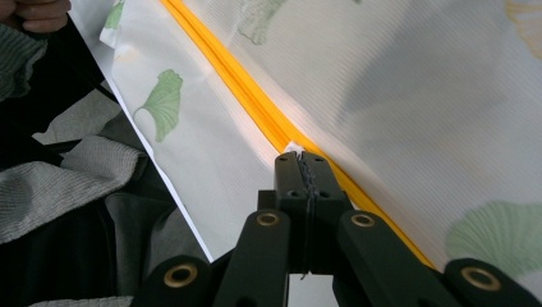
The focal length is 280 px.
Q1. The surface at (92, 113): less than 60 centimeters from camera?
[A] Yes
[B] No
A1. B

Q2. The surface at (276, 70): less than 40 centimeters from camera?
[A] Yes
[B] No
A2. A

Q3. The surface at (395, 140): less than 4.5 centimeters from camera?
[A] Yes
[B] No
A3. B

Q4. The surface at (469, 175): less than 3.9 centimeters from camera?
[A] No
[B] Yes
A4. A

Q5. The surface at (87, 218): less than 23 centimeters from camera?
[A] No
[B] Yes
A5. A

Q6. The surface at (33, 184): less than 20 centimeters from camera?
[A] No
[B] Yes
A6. A

